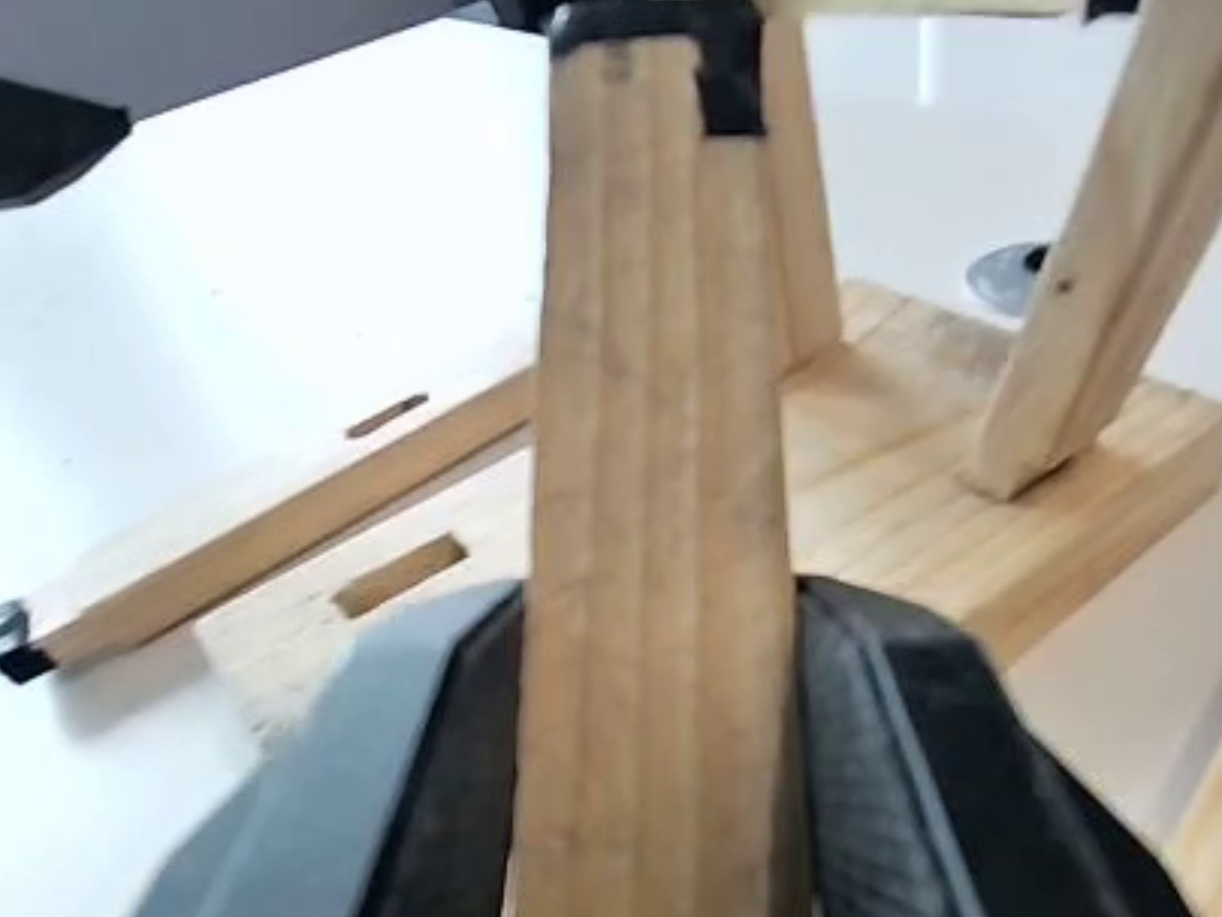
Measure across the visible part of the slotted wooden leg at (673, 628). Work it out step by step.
Real span ≈ 2.7 cm
Opposite edges: (529, 636), (791, 622)
Apparent span = √((791 − 529)² + (636 − 622)²) = 262 px
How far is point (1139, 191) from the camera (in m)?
0.158
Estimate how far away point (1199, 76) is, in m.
0.142
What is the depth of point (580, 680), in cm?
9.1
